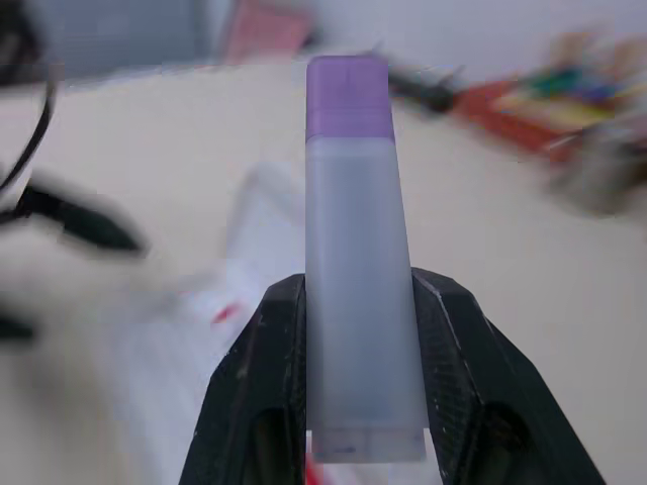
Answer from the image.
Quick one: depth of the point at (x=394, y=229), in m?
Roughly 0.094 m.
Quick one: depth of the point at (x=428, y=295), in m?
Roughly 0.081 m.
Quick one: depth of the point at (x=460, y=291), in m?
Roughly 0.077 m.
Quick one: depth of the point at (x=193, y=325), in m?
Roughly 0.240 m.
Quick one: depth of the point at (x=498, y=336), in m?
Roughly 0.067 m.
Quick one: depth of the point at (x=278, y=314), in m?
Roughly 0.074 m.
